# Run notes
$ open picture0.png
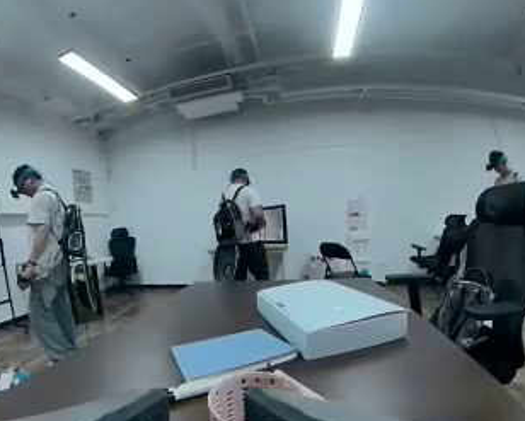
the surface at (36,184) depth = 1.55 m
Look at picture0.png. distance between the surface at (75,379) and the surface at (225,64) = 4.36 m
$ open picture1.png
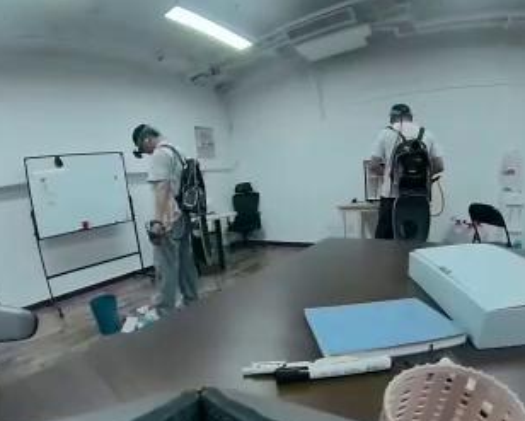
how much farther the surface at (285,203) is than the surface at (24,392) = 4.29 m
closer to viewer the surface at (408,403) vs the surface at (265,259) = the surface at (408,403)
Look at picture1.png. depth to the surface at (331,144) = 4.00 m
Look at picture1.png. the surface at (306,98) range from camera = 4.16 m
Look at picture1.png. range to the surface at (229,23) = 3.28 m
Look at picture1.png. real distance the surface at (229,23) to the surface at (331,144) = 2.23 m
